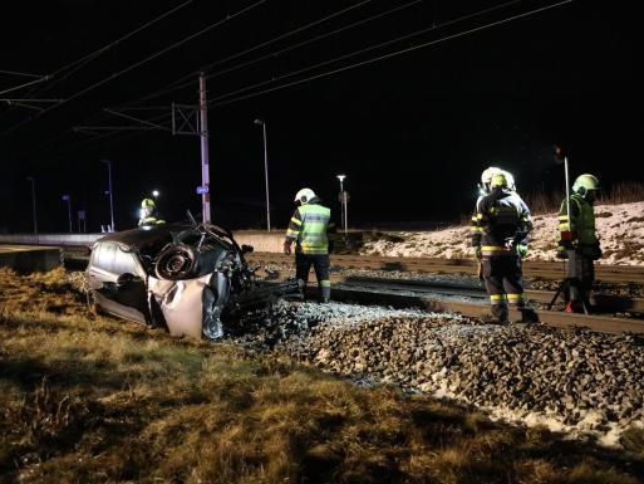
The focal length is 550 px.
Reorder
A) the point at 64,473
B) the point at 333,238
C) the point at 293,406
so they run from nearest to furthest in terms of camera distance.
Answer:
1. the point at 64,473
2. the point at 293,406
3. the point at 333,238

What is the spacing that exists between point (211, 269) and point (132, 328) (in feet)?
5.34

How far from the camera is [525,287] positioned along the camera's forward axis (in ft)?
35.0

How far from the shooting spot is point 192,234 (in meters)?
7.88

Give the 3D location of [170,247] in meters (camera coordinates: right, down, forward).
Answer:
(-2.05, 0.07, 7.54)

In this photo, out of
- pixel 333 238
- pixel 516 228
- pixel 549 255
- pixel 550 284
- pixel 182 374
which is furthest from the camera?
pixel 549 255

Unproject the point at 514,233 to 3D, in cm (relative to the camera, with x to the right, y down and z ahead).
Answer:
(249, -11, 713)

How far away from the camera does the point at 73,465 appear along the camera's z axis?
3643 mm

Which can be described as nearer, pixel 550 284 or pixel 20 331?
pixel 20 331

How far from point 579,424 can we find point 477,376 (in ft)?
3.61

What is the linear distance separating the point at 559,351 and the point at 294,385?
265 centimetres

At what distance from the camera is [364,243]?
21.9 metres

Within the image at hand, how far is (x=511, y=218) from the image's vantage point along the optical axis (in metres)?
7.04

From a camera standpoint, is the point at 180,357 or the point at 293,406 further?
the point at 180,357

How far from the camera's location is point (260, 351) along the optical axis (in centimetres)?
699

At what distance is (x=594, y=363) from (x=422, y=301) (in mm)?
3994

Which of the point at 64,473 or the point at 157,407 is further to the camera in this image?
the point at 157,407

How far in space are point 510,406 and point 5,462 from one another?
389 cm

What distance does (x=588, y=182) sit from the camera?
8.02 metres

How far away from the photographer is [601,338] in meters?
5.94

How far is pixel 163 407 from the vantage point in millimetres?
4662

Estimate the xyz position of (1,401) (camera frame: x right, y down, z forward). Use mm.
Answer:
(-2710, 1351, 4765)

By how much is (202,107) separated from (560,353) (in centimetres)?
1884
